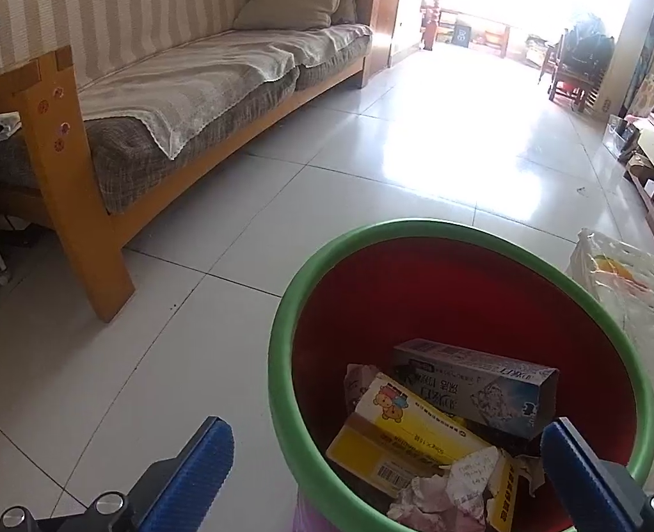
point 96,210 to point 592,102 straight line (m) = 3.30
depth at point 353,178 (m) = 1.28
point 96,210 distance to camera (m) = 0.70
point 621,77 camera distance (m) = 2.16
